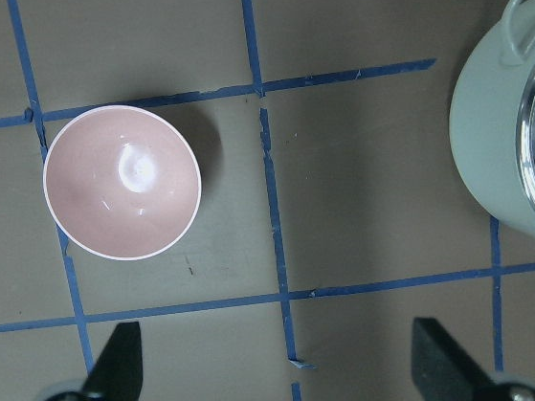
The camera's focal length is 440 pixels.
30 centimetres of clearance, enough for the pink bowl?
yes
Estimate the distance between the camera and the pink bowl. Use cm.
47.5 centimetres
